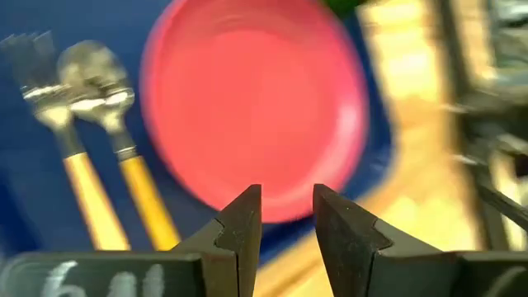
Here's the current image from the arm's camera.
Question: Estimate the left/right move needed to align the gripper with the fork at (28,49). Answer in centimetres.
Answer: I'd say 19.0 centimetres to the left.

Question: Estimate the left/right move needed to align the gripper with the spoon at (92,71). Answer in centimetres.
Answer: I'd say 15.4 centimetres to the left.

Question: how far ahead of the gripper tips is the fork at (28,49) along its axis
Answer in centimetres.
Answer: 11.6 centimetres ahead.

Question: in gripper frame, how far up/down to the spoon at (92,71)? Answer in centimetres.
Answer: Move 4.3 centimetres up.

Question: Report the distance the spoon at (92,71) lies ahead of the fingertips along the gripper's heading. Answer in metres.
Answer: It's 0.132 metres.

